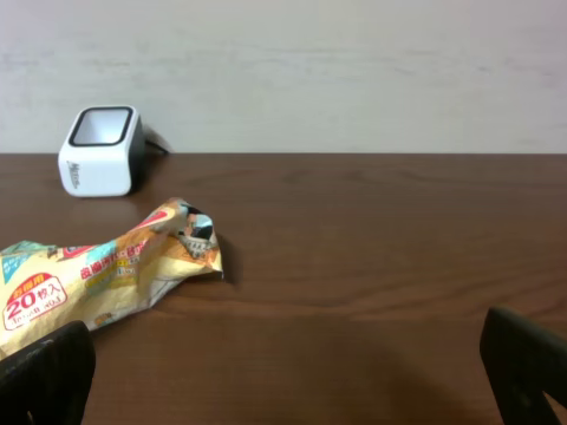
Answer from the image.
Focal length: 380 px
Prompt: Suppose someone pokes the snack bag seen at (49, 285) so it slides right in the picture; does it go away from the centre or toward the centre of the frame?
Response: toward the centre

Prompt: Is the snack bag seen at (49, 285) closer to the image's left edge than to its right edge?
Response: yes

